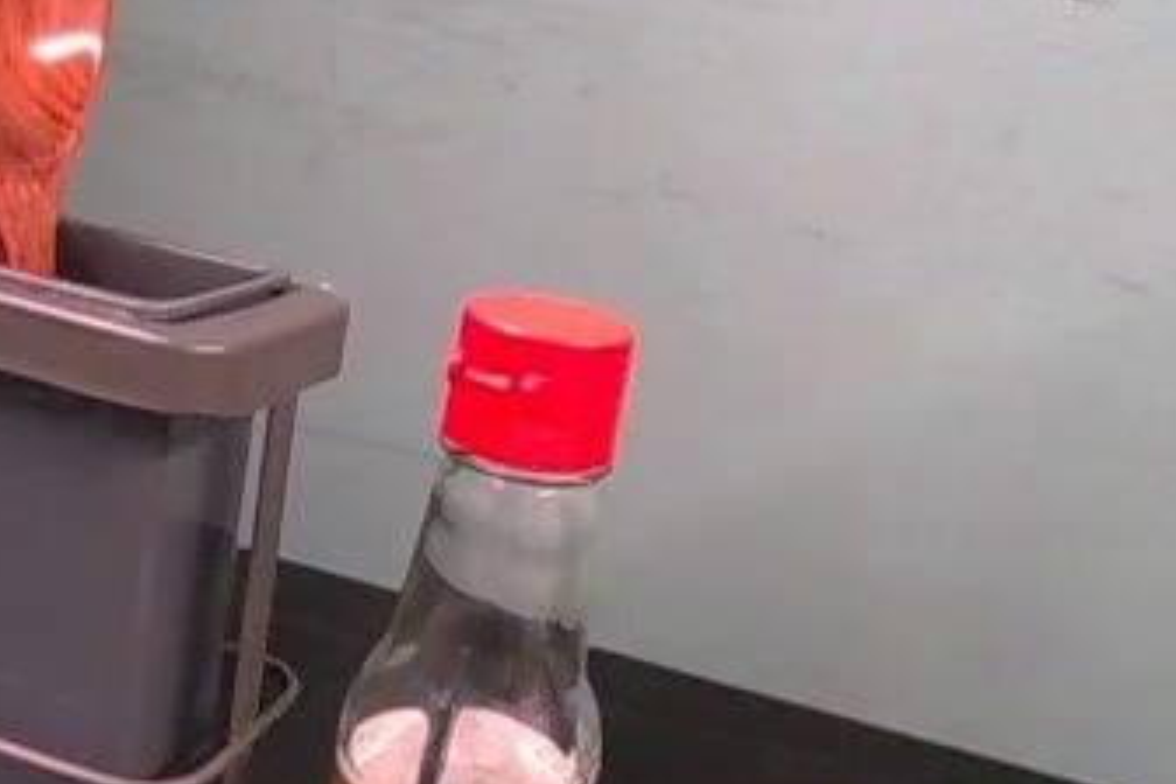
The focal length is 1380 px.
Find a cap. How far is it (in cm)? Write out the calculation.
Pixel: (540, 362)
Opposite edges: (449, 367), (624, 400)
Span in the image = sqrt((624 - 449)^2 + (400 - 367)^2) = 178 px
Real span ≈ 2.8 cm
Distance = focal length * real span / span in the image = 1380 * 2.8 / 178 = 21.7 cm
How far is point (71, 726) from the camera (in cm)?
24.7
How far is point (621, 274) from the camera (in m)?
0.767
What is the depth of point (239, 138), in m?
0.809
